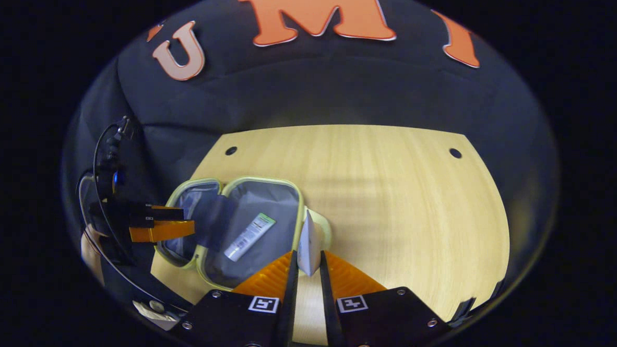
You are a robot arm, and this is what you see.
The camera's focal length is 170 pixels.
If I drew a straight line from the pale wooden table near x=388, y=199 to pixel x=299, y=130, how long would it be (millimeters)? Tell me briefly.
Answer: Pixel x=299, y=130 lies at a distance from the pale wooden table near x=388, y=199 of about 449 mm.
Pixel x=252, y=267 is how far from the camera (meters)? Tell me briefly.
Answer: In this image, the depth of pixel x=252, y=267 is roughly 0.303 m.
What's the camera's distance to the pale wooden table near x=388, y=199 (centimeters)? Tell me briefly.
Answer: From the lens, the pale wooden table near x=388, y=199 is about 39.5 cm away.
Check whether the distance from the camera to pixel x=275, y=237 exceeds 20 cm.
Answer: Yep
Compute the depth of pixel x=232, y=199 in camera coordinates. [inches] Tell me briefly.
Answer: Relative to the camera, pixel x=232, y=199 sits at a depth of 16.4 in.
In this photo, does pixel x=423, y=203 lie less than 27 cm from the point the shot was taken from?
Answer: Nope
